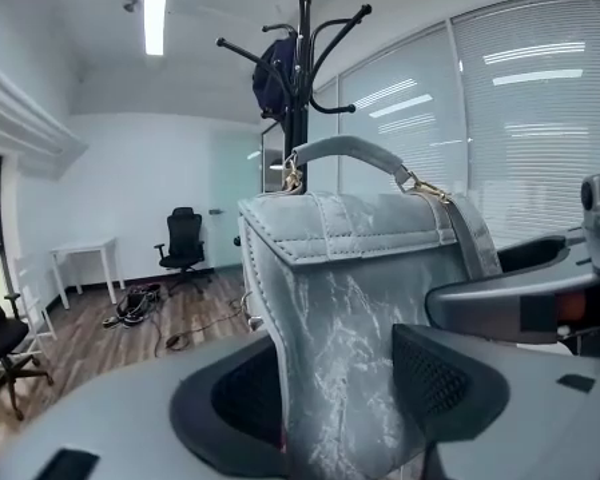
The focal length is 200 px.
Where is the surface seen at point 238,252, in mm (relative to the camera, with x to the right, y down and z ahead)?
(-1011, 200, 3361)

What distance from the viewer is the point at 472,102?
27.17 inches

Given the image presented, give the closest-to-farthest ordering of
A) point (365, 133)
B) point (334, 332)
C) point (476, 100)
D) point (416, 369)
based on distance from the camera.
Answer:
point (416, 369)
point (334, 332)
point (476, 100)
point (365, 133)

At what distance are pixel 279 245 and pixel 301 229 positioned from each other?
1.2cm

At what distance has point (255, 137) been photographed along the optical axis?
3170mm

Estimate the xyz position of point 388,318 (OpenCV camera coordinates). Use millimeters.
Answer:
(43, 41, 93)

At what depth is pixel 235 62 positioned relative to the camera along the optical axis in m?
2.365

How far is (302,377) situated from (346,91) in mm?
2004

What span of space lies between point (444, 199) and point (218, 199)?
129.75 inches

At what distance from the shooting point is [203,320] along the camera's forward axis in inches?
78.20

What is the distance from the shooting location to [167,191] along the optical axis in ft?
8.798

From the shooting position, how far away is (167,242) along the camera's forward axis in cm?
277.5

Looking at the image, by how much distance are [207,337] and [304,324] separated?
202.5cm

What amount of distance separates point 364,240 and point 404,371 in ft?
0.212

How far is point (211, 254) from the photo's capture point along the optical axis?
313.6cm

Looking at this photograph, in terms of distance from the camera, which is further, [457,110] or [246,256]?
[457,110]

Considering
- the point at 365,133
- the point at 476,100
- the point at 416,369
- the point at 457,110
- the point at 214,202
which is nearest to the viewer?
the point at 416,369

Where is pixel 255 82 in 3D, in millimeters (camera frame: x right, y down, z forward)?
(-132, -405, 449)

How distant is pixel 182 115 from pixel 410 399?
141.81 inches

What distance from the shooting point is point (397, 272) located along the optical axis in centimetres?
9.7

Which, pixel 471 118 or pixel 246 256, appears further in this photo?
pixel 471 118

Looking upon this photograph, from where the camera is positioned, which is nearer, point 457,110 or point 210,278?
point 457,110

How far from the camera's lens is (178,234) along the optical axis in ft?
8.879
